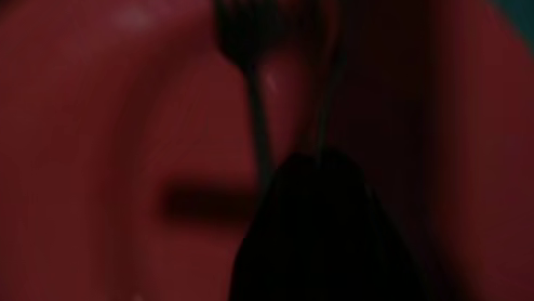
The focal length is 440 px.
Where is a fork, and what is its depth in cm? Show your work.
Location: (245, 2)
Edge pixels: (221, 52), (274, 43)
Span in pixels = sqrt((274 - 221)**2 + (52 - 43)**2) = 54 px
Real span ~ 1.9 cm
Distance from the camera = focal length * real span / span in pixels = 440 * 1.9 / 54 = 15.5 cm
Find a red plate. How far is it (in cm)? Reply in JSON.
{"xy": [89, 106], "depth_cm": 15.2}
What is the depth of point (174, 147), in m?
0.148
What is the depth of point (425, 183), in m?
0.130
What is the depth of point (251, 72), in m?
0.152
